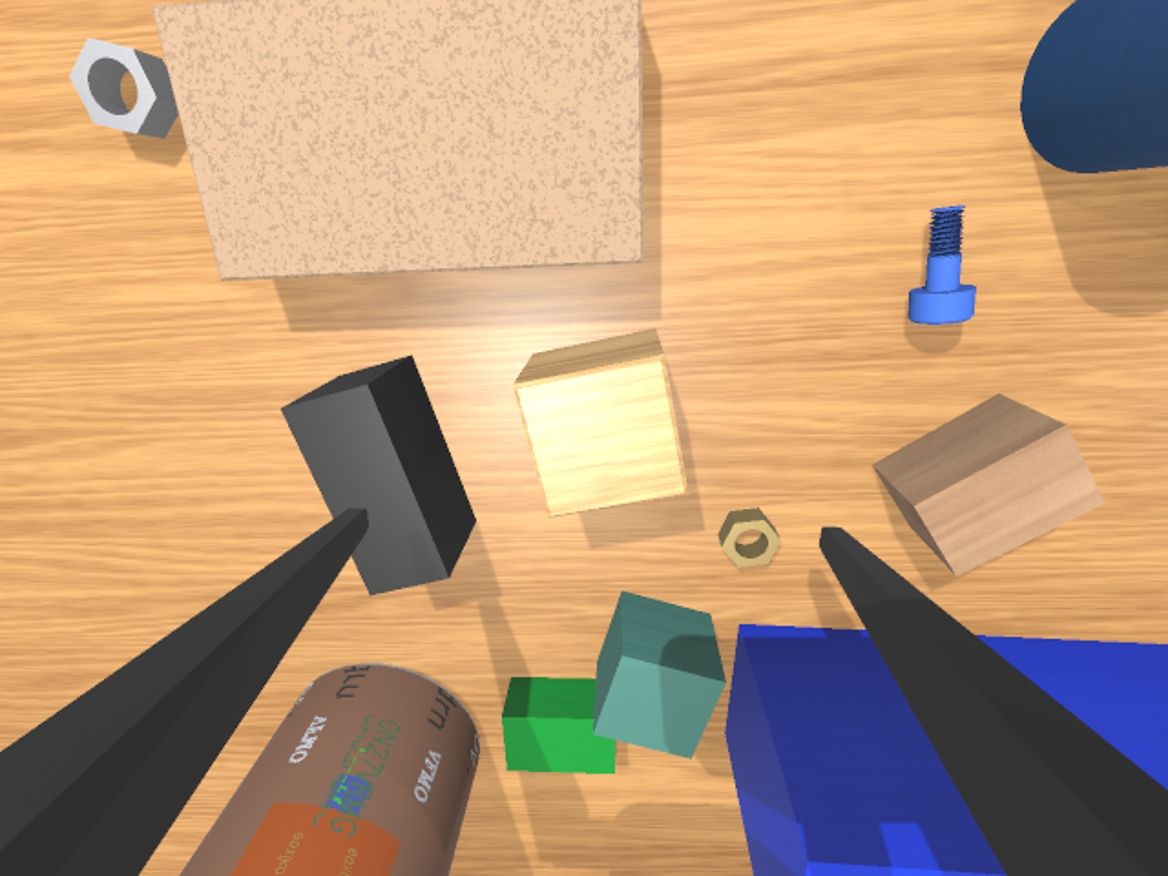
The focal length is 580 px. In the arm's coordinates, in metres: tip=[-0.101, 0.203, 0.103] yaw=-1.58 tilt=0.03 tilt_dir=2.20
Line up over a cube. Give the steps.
Cube: pixel (601, 424)
Going straight down, the gripper lands at: (595, 497)
Error right in the picture ≈ 0.001 m
Error up in the picture ≈ 0.020 m
Picture right, in the arm's axes = (cos(yaw), sin(yaw)) = (cos(-1.58), sin(-1.58)) = (-0.009, -1.000)
Picture up, in the arm's axes = (-sin(yaw), cos(yaw)) = (1.000, -0.009)
Move = error right × picture right + error up × picture up = 0.001 × (-0.009, -1.000) + 0.020 × (1.000, -0.009) = (0.020, -0.001) m
New position = tip + move = (-0.101, 0.203) + (0.020, -0.001) = (-0.081, 0.202) m
Distance to move = √(0.020² + (-0.001)²) = 0.02002 m
Already lined up (within 0.02 m)? 0.02002 ≥ 0.02, so no
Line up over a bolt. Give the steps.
Bolt: pixel (944, 274)
Going straight down, the gripper lands at: (595, 497)
Error right in the picture ≈ 0.087 m
Error up in the picture ≈ 0.056 m
Picture right, in the arm's axes = (cos(yaw), sin(yaw)) = (cos(-1.58), sin(-1.58)) = (-0.009, -1.000)
Picture up, in the arm's axes = (-sin(yaw), cos(yaw)) = (1.000, -0.009)
Move = error right × picture right + error up × picture up = 0.087 × (-0.009, -1.000) + 0.056 × (1.000, -0.009) = (0.055, -0.088) m
New position = tip + move = (-0.101, 0.203) + (0.055, -0.088) = (-0.046, 0.115) m
Distance to move = √(0.055² + (-0.088)²) = 0.104 m
Already lined up (within 0.02 m)? 0.104 ≥ 0.02, so no
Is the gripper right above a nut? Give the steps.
Nut: pixel (754, 548)
Going straight down, the gripper lands at: (595, 497)
Error right in the picture ≈ 0.052 m
Error up in the picture ≈ -0.032 m
Picture right, in the arm's axes = (cos(yaw), sin(yaw)) = (cos(-1.58), sin(-1.58)) = (-0.009, -1.000)
Picture up, in the arm's axes = (-sin(yaw), cos(yaw)) = (1.000, -0.009)
Move = error right × picture right + error up × picture up = 0.052 × (-0.009, -1.000) + (-0.032) × (1.000, -0.009) = (-0.032, -0.052) m
New position = tip + move = (-0.101, 0.203) + (-0.032, -0.052) = (-0.133, 0.151) m
Distance to move = √((-0.032)² + (-0.052)²) = 0.061 m
Lined up (within 0.02 m)? 0.061 ≥ 0.02, so no
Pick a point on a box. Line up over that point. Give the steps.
Box: pixel (411, 132)
Going straight down, the gripper lands at: (595, 497)
Error right in the picture ≈ -0.046 m
Error up in the picture ≈ 0.085 m
Picture right, in the arm's axes = (cos(yaw), sin(yaw)) = (cos(-1.58), sin(-1.58)) = (-0.009, -1.000)
Picture up, in the arm's axes = (-sin(yaw), cos(yaw)) = (1.000, -0.009)
Move = error right × picture right + error up × picture up = -0.046 × (-0.009, -1.000) + 0.085 × (1.000, -0.009) = (0.085, 0.045) m
New position = tip + move = (-0.101, 0.203) + (0.085, 0.045) = (-0.016, 0.248) m
Distance to move = √(0.085² + 0.045²) = 0.096 m
Already lined up (within 0.02 m)? 0.096 ≥ 0.02, so no
